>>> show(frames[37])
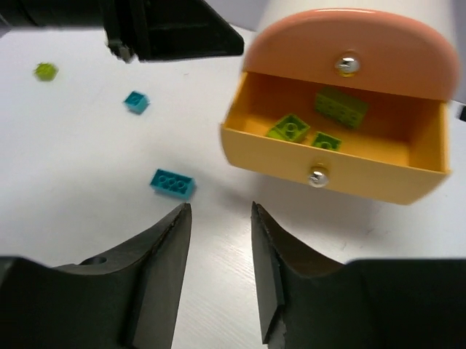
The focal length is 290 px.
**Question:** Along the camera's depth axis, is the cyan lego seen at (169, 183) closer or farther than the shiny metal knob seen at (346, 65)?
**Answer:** Farther

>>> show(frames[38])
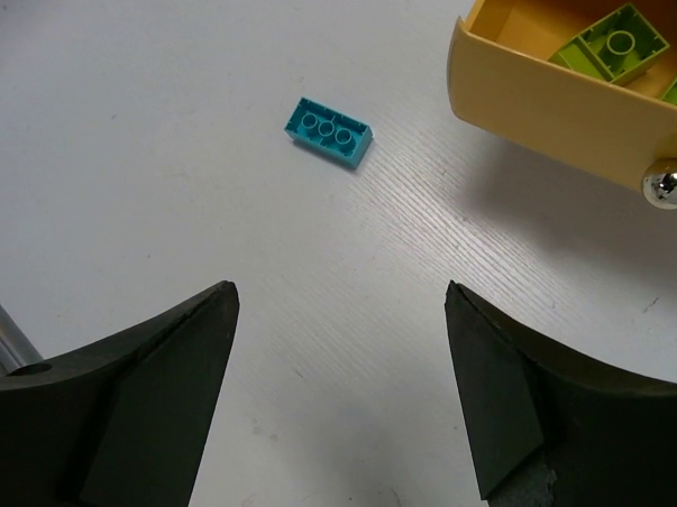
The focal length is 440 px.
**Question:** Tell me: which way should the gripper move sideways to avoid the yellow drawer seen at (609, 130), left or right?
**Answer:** Left

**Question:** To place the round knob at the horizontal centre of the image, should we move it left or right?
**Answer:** Left

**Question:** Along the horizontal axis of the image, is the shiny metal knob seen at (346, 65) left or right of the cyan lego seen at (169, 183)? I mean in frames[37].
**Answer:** Right

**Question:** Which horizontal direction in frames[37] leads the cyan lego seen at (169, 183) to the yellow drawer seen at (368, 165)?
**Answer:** Right

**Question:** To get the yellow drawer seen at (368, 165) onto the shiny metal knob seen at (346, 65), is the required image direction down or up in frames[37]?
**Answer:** Up

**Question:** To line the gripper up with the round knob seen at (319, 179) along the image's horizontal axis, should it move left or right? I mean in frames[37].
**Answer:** Right

